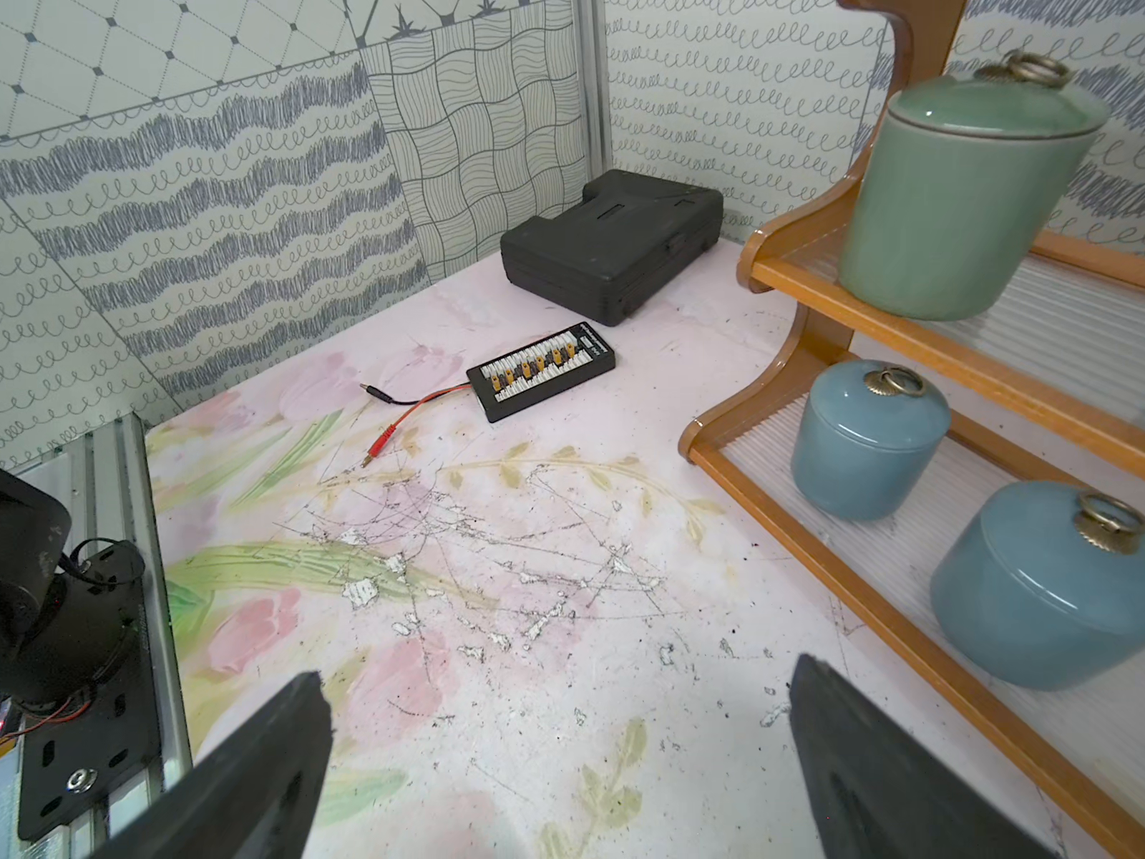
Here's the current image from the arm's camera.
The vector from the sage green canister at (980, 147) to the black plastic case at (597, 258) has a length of 14.1 inches.
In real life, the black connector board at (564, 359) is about 5.5 inches long.
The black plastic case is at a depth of 20.7 inches.
